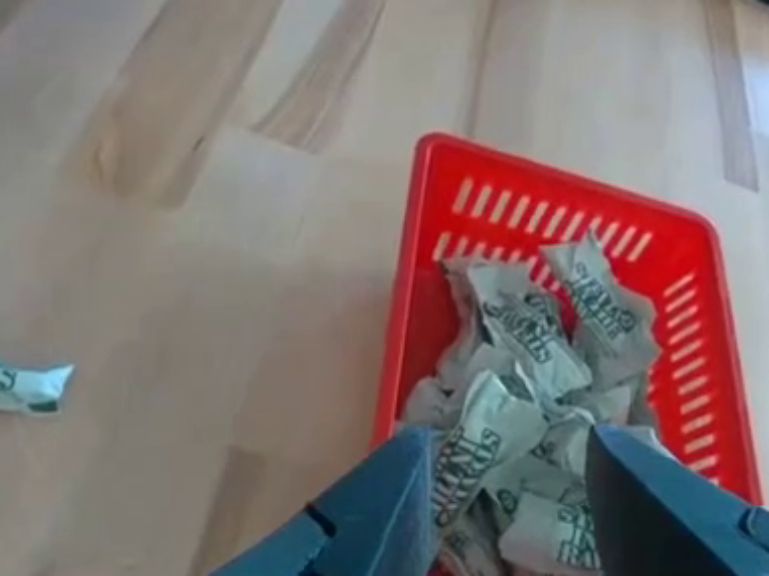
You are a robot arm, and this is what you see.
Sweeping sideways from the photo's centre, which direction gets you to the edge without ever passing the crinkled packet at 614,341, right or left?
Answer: left
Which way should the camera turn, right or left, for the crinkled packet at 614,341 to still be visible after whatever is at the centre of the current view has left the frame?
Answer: right
